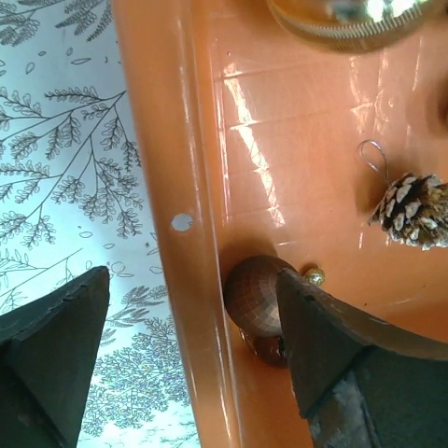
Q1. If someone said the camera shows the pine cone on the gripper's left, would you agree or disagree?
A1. Disagree.

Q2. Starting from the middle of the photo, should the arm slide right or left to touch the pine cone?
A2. Right.

